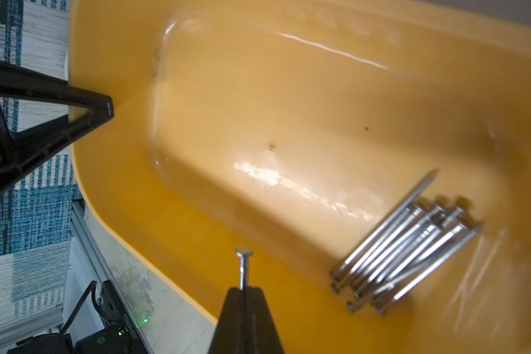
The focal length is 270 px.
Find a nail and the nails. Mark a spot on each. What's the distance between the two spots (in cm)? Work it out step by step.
Nail: pixel (243, 265), depth ≈ 9.4 cm
Nails: pixel (404, 247), depth ≈ 15.7 cm
Gap across the image ≈ 9.5 cm
Depth gap = 15.7 - 9.4 = 6.3 cm
Straight-line distance = sqrt(gap across the image^2 + depth gap^2) = sqrt(9.5^2 + 6.3^2) = 11.4 cm
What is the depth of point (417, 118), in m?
0.144
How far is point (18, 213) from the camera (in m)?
0.532
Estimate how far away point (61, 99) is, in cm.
16.4
